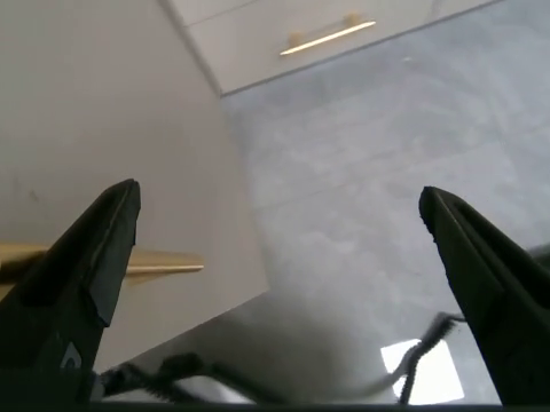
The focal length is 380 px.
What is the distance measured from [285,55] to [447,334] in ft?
1.993

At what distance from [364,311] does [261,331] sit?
0.212 metres

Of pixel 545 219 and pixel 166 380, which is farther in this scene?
pixel 545 219

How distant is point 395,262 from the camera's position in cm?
75.8

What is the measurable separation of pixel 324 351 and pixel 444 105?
0.562 metres

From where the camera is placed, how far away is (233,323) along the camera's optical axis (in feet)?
2.568

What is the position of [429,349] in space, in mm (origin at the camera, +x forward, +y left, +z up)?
(728, -291, -274)

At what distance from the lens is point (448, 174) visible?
772mm

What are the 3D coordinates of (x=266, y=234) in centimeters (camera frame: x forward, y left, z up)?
(80.7, 2.1, -6.0)

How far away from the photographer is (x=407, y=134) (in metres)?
0.797

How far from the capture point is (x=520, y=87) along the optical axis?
0.784 metres

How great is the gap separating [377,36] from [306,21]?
188 mm

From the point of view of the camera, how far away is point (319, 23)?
24.98 inches

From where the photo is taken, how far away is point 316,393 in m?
0.744

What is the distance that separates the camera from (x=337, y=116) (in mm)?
824

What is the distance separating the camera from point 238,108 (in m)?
0.858

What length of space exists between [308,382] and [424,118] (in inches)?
23.24

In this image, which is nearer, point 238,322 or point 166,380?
point 166,380

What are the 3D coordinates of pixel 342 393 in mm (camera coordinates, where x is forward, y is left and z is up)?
(738, -129, -366)

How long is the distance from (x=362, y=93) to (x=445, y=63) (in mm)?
181
